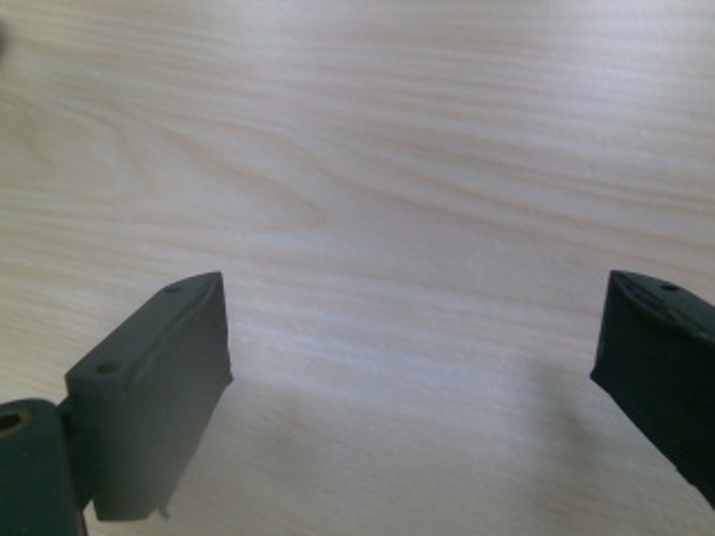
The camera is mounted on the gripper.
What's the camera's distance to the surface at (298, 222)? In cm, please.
around 14.6 cm
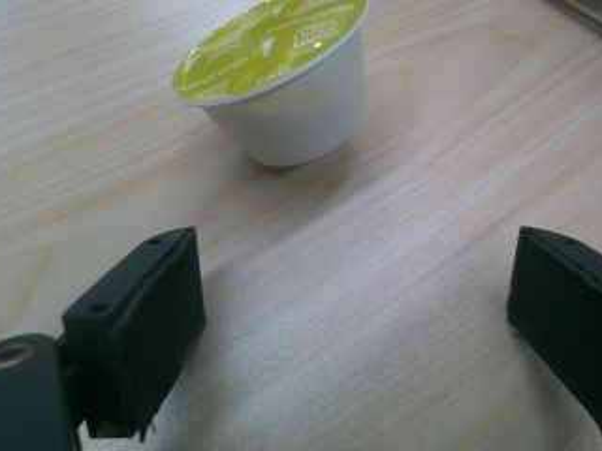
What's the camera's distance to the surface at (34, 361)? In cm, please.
around 5.8 cm
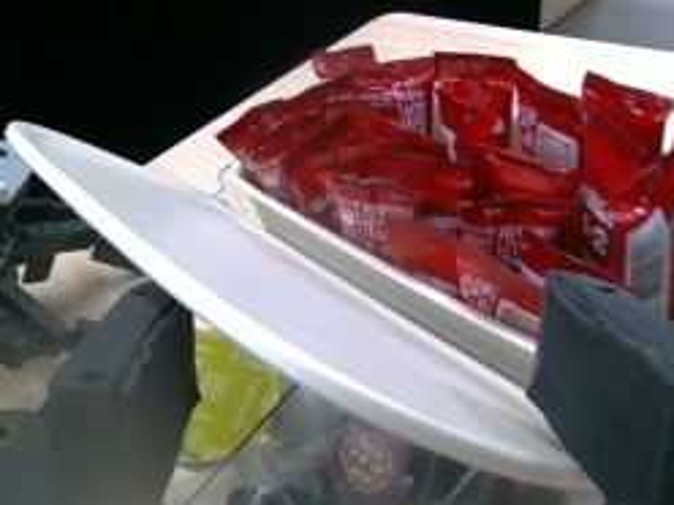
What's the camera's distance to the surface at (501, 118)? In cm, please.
around 18.5 cm
